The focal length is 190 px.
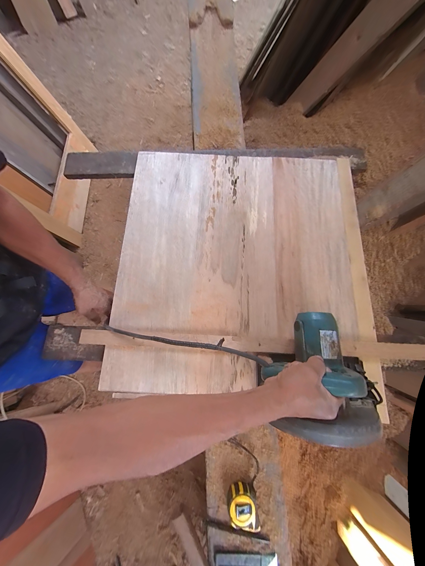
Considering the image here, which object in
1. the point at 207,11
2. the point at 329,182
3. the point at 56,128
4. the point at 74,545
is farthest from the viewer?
the point at 56,128

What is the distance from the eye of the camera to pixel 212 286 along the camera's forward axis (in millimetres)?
505

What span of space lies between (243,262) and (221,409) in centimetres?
35.0

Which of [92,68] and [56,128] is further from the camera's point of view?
[92,68]

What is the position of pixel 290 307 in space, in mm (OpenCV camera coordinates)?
(197, 63, 490)

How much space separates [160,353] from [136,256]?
0.261m

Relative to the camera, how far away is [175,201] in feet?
1.834

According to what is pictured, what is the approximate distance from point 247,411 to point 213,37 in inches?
48.78

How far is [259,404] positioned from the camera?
10.73 inches

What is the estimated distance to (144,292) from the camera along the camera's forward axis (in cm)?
50.0

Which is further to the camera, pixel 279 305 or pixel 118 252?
pixel 118 252

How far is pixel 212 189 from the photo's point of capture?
1.887 ft

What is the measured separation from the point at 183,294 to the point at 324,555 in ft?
3.643

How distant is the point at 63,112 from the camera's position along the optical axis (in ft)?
3.835

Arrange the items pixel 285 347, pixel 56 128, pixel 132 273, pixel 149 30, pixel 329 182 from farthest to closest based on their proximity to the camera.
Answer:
pixel 149 30
pixel 56 128
pixel 329 182
pixel 132 273
pixel 285 347

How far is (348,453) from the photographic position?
2.403ft

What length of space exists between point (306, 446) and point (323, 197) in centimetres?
97.4

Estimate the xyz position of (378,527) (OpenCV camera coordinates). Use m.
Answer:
(0.537, 0.790, 0.629)

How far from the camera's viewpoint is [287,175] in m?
0.586

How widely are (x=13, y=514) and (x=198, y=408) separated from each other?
178 mm

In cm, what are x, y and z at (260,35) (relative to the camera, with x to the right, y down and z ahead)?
(38.8, -202.1, 158.9)

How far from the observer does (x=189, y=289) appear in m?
0.503

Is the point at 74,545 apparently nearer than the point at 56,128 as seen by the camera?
Yes
